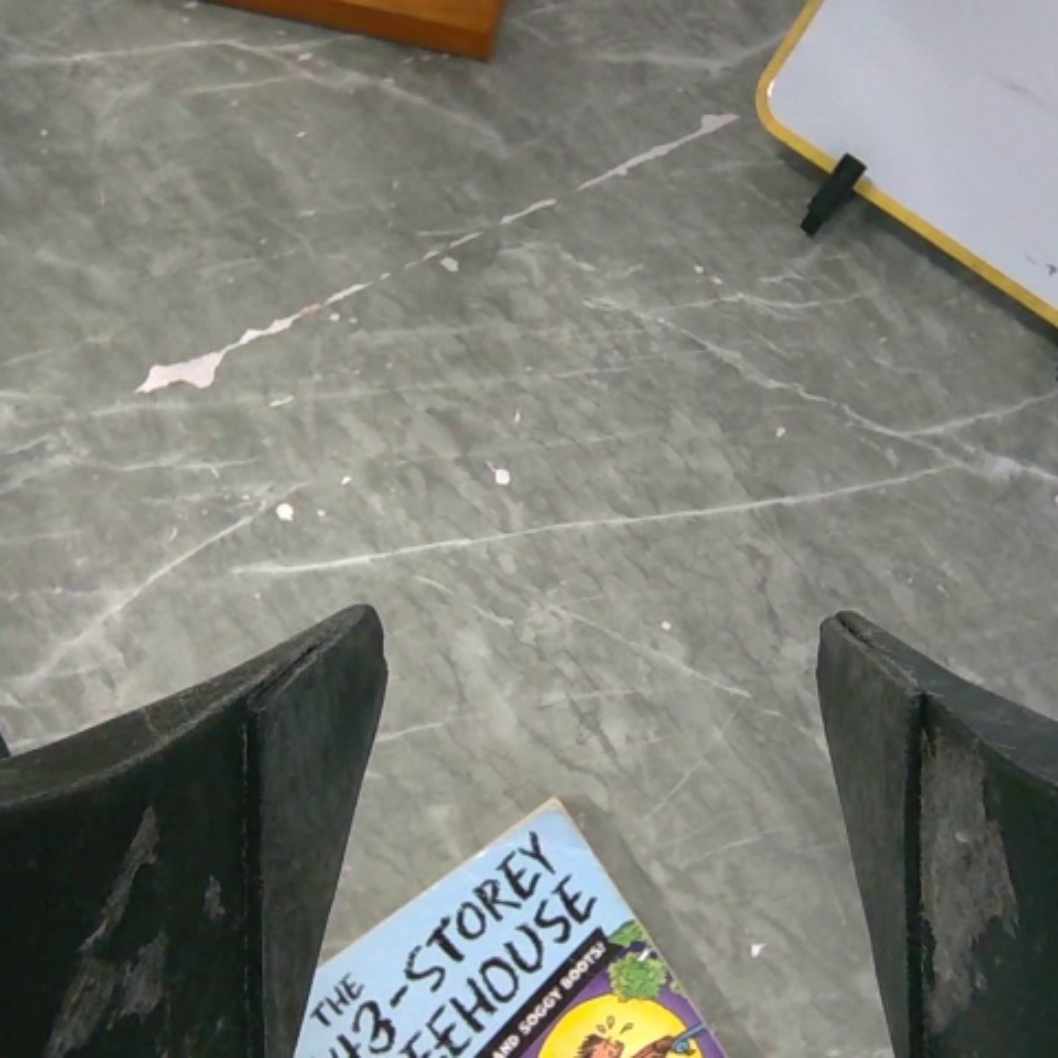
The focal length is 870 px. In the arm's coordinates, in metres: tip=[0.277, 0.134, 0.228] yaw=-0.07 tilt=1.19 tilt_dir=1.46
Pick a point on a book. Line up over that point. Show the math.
Book: at (521, 957)
Spot straight below the gripper: (576, 723)
Error right in the picture ≈ -0.019 m
Error up in the picture ≈ -0.086 m
Picture right, in the arm's axes = (cos(yaw), sin(yaw)) = (cos(-0.07), sin(-0.07)) = (0.998, -0.070)
Picture up, in the arm's axes = (-sin(yaw), cos(yaw)) = (0.070, 0.998)
Move = error right · picture right + error up · picture up = -0.019 · (0.998, -0.070) + (-0.086) · (0.070, 0.998) = (-0.025, -0.084) m
Goal = tip + move = (0.277, 0.134) + (-0.025, -0.084) = (0.252, 0.050) m
Distance to move = √((-0.025)² + (-0.084)²) = 0.088 m
Lined up already (within 0.02 m)? 0.088 ≥ 0.02, so no
